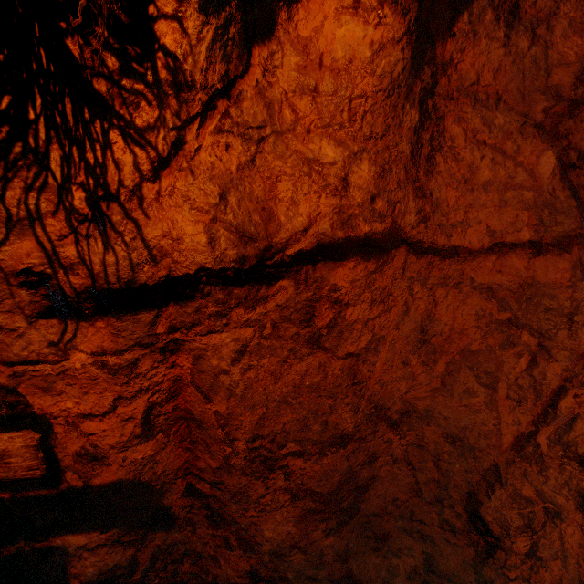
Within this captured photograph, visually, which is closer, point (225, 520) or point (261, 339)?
point (261, 339)

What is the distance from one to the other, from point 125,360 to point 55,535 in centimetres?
104

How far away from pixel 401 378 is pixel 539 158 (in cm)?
161

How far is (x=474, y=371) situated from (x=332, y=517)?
50.6 inches

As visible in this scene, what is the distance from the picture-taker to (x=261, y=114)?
1454 millimetres

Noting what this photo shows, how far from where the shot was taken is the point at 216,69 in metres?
1.26

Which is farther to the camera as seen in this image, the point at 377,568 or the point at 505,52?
the point at 377,568

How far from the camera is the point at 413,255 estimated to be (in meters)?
1.75

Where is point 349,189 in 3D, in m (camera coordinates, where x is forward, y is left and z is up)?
(1.51, -0.30, 0.53)

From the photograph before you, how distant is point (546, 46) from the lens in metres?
1.79

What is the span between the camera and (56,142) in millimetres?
1357

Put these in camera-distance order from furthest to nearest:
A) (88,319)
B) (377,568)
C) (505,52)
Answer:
(377,568) → (505,52) → (88,319)

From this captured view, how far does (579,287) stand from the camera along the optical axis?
185 cm

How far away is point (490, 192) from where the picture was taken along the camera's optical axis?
181 cm

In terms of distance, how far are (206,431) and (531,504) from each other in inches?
82.4

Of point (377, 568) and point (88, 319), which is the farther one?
point (377, 568)

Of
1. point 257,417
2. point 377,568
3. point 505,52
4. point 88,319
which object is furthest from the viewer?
point 377,568

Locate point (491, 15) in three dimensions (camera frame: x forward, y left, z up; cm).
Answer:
(168, -115, 159)

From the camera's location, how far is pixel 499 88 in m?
1.78

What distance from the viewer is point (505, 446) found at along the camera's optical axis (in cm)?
190

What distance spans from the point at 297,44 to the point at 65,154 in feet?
4.08

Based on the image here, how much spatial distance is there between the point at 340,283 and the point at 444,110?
1.22m

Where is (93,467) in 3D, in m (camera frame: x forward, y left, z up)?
(1.51, 1.03, -0.91)
